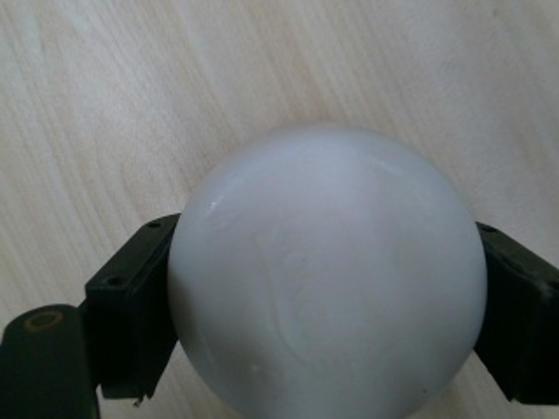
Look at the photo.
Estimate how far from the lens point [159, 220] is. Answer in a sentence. The distance from the camera to point [159, 220] is 90 millimetres.
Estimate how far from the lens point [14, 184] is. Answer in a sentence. The distance from the camera to point [14, 184] is 124 millimetres.
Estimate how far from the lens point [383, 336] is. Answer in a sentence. The distance from the camera to point [383, 336] is 69 millimetres.
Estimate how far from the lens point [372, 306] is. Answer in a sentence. The distance from the camera to point [372, 306] is 68 millimetres.
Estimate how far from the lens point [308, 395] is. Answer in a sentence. The distance from the camera to point [308, 395] is 70 millimetres.
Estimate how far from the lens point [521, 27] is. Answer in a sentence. The distance from the camera to point [521, 27] is 108 millimetres.
